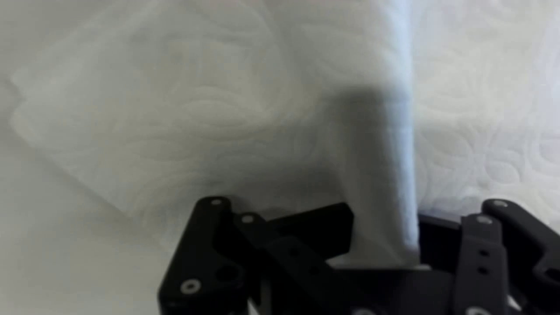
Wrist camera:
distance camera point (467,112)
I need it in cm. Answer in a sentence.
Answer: Point (467,112) has a depth from the camera of 13.0 centimeters.
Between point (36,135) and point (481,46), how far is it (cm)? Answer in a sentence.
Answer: Between point (481,46) and point (36,135), the distance is 17.0 centimeters.
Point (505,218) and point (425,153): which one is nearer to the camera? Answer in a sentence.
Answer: Of the two, point (505,218) and point (425,153), the one nearest the camera is point (505,218).
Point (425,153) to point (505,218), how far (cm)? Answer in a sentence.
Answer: The distance of point (425,153) from point (505,218) is about 3.8 centimeters.
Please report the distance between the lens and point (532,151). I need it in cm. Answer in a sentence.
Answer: Point (532,151) is at a depth of 13.9 centimeters.
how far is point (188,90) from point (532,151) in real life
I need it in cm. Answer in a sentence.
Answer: The real-world distance between point (532,151) and point (188,90) is approximately 14.7 centimeters.
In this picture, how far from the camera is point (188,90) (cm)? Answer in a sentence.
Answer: Point (188,90) sits 12.4 centimeters from the camera.
